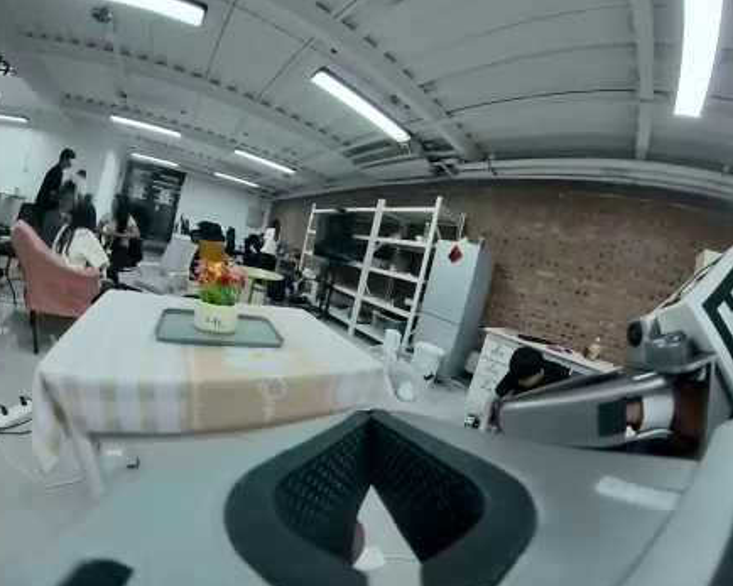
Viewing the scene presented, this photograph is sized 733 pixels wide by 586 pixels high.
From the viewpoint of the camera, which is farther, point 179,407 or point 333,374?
point 333,374

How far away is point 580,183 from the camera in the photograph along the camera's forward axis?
2.281 m

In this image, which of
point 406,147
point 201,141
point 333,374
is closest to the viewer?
point 333,374

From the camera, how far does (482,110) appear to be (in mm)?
2193

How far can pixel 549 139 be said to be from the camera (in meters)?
2.257

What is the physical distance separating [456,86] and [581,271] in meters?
2.274

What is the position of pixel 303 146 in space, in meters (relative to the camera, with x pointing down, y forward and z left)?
(-2.763, 4.337, 1.185)

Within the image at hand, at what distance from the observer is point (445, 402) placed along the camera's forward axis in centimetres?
233.9

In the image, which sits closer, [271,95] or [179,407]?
[179,407]

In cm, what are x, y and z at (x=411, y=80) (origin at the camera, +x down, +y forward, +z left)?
(-208.6, 205.7, -44.1)

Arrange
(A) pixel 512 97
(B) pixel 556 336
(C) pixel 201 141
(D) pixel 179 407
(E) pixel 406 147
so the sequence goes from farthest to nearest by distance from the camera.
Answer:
1. (C) pixel 201 141
2. (E) pixel 406 147
3. (B) pixel 556 336
4. (A) pixel 512 97
5. (D) pixel 179 407

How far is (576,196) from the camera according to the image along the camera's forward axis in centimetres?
231.1

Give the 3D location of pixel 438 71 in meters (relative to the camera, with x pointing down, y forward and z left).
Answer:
(-2.023, 1.857, -0.659)

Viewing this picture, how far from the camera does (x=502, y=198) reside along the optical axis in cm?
296.2

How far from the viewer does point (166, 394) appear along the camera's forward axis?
38.5 cm

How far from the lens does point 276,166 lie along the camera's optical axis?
14.952 ft

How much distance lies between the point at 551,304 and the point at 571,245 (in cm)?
69.3

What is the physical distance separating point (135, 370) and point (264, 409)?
27.7 centimetres

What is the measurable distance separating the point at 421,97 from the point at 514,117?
1006 millimetres

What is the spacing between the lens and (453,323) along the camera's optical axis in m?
2.675

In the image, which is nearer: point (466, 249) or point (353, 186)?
point (466, 249)

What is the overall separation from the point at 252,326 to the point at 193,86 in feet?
11.799

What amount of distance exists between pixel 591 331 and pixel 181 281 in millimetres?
4401
